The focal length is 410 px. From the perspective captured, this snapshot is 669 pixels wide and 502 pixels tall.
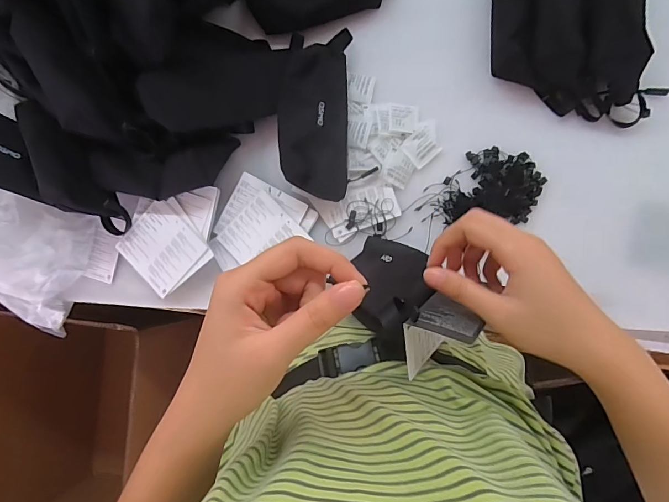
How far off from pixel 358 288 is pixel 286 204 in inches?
13.12

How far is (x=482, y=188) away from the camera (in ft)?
1.64

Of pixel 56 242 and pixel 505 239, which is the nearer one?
pixel 505 239

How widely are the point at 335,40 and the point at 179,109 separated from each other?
21.3cm

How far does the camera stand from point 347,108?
520 millimetres

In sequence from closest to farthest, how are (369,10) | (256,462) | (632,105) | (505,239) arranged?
(256,462) < (505,239) < (632,105) < (369,10)

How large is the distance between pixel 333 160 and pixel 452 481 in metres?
0.38

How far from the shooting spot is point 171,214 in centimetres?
53.8

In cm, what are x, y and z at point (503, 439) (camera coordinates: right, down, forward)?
(10.2, 11.3, 24.9)

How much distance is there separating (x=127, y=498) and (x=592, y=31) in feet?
1.88

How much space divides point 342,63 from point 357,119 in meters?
0.07

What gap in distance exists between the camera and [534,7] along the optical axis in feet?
1.49

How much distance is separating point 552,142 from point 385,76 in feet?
0.73

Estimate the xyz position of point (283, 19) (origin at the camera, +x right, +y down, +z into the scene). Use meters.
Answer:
(-0.066, -0.302, 0.532)

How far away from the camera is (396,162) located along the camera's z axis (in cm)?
51.3

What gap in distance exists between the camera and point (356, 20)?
535mm

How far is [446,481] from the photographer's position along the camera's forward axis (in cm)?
21.1

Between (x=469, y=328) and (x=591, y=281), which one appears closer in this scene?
(x=469, y=328)

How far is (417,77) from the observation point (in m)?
0.53

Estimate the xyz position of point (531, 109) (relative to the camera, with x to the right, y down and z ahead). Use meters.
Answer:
(0.240, -0.173, 0.501)

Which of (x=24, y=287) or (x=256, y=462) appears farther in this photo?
(x=24, y=287)

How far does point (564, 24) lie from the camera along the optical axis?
45.0cm

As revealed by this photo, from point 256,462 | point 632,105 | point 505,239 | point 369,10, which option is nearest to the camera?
point 256,462
